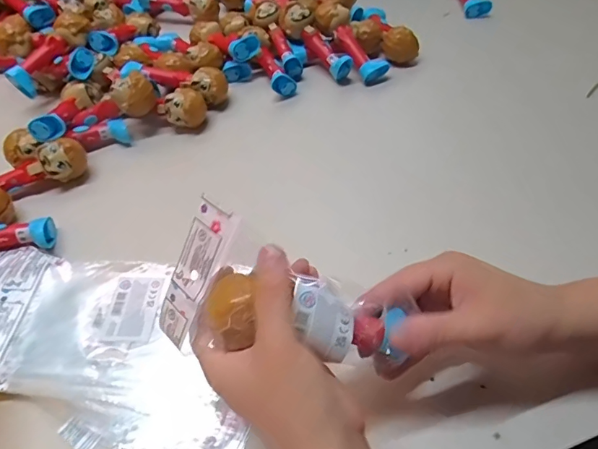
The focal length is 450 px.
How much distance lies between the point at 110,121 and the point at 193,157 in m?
0.10

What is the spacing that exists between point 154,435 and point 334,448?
0.512ft

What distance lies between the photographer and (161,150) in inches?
21.89

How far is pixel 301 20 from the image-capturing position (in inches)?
23.63

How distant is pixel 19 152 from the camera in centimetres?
49.2

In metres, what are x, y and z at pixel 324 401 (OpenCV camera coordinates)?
(0.014, 0.093, 0.235)

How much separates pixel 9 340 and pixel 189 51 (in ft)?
1.31

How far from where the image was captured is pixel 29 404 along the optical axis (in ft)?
1.11

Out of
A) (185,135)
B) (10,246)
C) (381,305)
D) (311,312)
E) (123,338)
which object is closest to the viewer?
(311,312)

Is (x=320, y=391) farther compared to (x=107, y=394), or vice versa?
(x=107, y=394)

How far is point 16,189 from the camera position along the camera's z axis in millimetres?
480

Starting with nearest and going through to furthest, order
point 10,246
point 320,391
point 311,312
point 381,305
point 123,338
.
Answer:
point 320,391 → point 311,312 → point 381,305 → point 123,338 → point 10,246

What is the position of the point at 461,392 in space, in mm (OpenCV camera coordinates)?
(121, 125, 330)

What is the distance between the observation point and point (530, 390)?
328 millimetres

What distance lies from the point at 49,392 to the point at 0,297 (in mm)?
105

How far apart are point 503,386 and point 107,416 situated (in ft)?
0.96

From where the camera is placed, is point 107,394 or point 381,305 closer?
point 381,305

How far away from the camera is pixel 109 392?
338mm

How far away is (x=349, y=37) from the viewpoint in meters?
0.59

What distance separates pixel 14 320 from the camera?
1.233 ft

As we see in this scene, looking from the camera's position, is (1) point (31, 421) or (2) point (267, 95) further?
(2) point (267, 95)

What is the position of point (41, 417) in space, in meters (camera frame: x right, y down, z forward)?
(-0.188, 0.141, 0.333)

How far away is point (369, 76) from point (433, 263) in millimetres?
361
